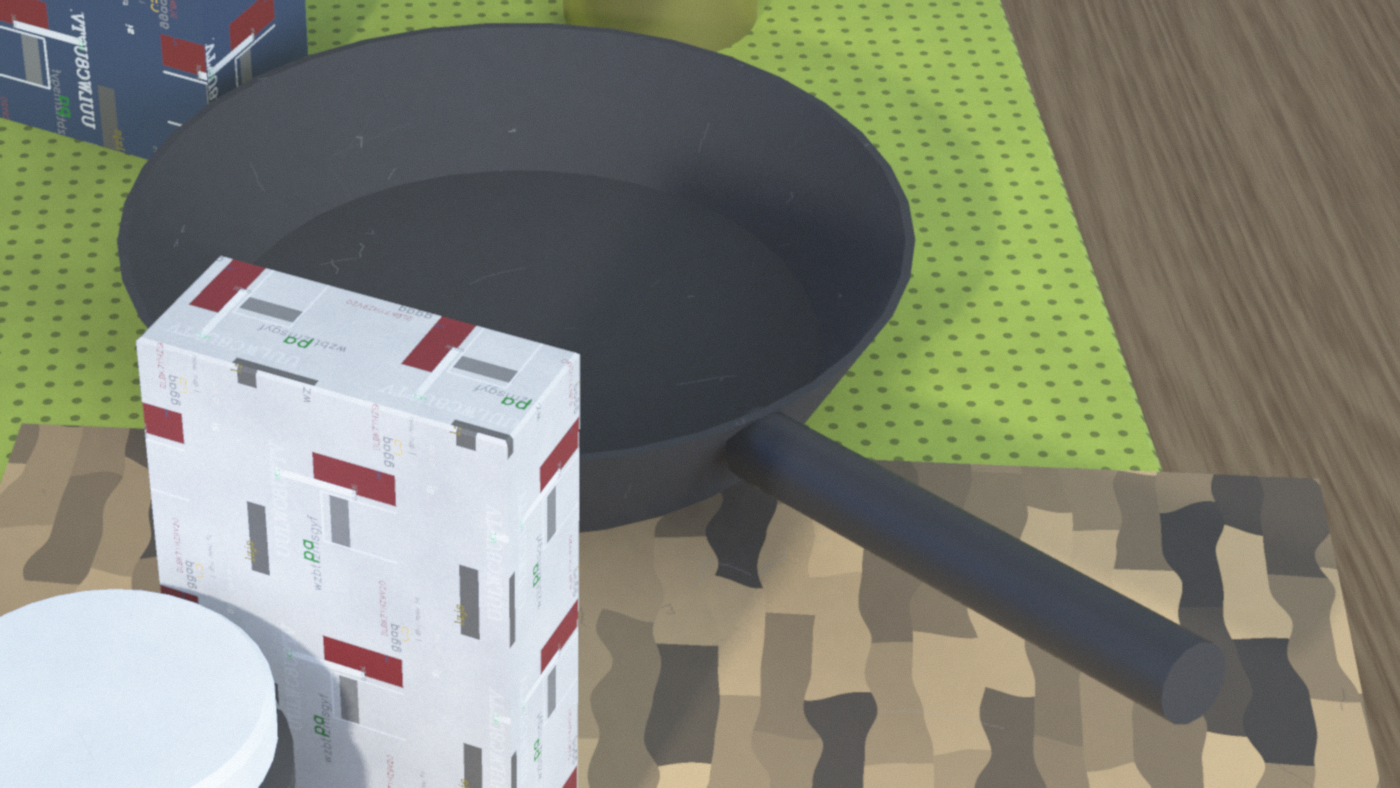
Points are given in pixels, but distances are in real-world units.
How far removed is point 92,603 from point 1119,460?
34.5 centimetres

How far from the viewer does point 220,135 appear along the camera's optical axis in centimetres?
100.1

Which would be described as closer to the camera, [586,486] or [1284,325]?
[586,486]

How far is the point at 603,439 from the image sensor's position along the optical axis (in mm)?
934

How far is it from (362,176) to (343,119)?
20 millimetres

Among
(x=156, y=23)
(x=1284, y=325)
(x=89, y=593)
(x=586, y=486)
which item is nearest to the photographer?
(x=89, y=593)

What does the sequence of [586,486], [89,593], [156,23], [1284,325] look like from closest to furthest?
1. [89,593]
2. [586,486]
3. [156,23]
4. [1284,325]

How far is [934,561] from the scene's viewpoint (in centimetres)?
81.6

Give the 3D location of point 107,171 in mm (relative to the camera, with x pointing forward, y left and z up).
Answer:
(1052, 198, 74)

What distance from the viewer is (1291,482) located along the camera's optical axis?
93.3 cm

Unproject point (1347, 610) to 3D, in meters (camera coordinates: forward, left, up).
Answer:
(1.957, -0.402, -0.135)

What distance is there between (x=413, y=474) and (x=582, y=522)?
8.60 inches

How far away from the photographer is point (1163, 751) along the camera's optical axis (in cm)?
83.8

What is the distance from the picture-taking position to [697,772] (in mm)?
827

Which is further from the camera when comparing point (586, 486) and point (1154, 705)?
point (586, 486)

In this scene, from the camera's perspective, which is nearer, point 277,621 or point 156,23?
point 277,621

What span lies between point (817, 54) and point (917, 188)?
0.092 m

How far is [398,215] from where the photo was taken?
1.028 m

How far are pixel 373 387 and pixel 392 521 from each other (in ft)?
0.105

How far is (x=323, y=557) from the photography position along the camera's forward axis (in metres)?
0.709

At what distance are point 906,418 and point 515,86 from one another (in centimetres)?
19.1

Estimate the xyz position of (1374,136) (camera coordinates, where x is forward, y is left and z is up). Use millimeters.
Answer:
(2409, -516, 197)

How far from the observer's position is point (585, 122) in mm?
1049
